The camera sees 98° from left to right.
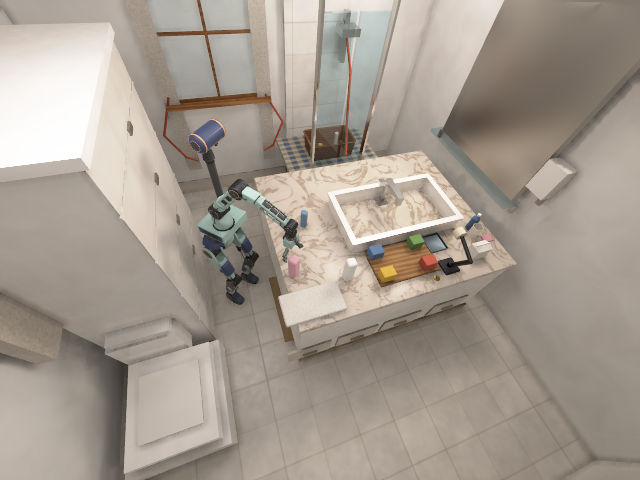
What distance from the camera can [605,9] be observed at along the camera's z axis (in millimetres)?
1506

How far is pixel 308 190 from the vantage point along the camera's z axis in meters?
2.49

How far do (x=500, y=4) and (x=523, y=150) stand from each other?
112.3cm

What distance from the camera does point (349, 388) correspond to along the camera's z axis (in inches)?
92.82

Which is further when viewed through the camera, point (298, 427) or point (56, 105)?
point (298, 427)

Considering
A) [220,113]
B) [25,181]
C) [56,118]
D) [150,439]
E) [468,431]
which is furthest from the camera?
[220,113]

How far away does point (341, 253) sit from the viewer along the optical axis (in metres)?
2.13

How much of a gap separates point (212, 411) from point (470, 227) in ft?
7.82

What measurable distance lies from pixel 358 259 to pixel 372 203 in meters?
0.61

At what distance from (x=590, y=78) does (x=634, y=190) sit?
0.70 metres

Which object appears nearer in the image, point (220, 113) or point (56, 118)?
point (56, 118)

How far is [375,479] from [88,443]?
1918mm

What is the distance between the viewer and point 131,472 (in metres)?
1.76

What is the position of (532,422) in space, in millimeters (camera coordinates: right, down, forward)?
(1763, 1514, 2313)

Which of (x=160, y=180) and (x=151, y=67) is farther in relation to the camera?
(x=151, y=67)

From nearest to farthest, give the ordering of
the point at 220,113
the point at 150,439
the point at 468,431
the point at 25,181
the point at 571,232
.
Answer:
the point at 25,181 → the point at 150,439 → the point at 571,232 → the point at 468,431 → the point at 220,113

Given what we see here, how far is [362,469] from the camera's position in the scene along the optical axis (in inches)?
80.82

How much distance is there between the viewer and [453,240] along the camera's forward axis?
2.28 m

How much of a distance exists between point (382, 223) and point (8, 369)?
7.745ft

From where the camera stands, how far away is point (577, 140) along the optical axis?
1.84 meters

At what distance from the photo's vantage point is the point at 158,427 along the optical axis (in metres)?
1.78

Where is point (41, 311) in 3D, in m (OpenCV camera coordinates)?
(-1.436, 0.369, 1.438)

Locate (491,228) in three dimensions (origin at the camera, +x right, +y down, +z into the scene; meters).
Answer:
(1.619, -0.109, 2.633)
